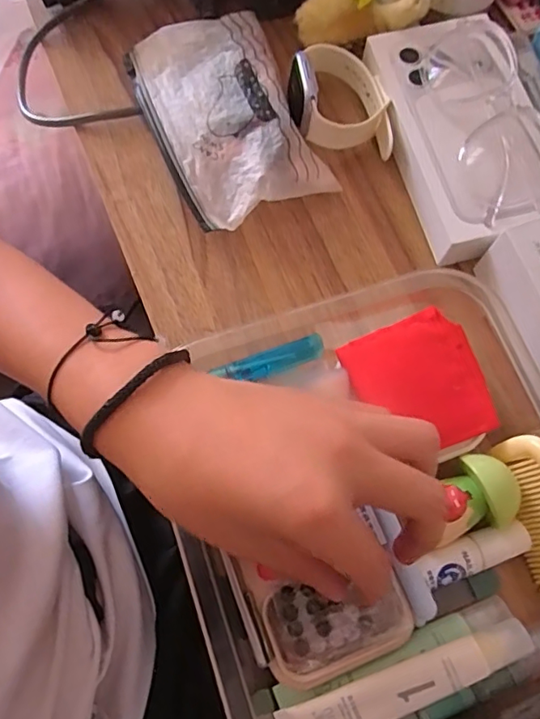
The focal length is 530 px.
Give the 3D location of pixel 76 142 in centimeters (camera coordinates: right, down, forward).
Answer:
(-21.2, -23.6, 58.7)

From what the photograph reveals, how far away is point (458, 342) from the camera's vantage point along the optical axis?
0.297 meters

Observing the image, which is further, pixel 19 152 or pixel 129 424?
pixel 19 152

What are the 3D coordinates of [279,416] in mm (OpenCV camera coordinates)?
(4, 24, 216)

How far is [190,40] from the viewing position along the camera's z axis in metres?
0.385

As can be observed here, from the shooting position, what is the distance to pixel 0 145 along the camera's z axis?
596mm

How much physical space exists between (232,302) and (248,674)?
212mm

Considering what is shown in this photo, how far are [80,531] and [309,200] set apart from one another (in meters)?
0.287

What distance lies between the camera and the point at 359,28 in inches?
15.52

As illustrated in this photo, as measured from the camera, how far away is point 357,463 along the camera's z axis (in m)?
0.203

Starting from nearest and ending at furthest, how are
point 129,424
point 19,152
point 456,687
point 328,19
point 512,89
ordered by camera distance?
point 129,424 → point 456,687 → point 512,89 → point 328,19 → point 19,152

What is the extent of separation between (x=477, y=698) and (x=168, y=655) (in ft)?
0.808

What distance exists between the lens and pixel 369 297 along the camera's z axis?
0.966 feet

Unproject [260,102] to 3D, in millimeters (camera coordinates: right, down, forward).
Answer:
(-7, -171, 359)

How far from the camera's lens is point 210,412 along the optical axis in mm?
216

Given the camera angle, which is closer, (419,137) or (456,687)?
(456,687)

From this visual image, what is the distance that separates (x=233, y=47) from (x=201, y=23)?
3.6cm

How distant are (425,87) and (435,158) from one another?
0.177 ft

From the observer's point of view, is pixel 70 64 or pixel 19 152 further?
pixel 19 152

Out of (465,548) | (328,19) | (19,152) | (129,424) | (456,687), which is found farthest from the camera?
(19,152)

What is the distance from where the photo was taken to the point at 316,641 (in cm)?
25.1

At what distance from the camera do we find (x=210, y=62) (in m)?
0.379
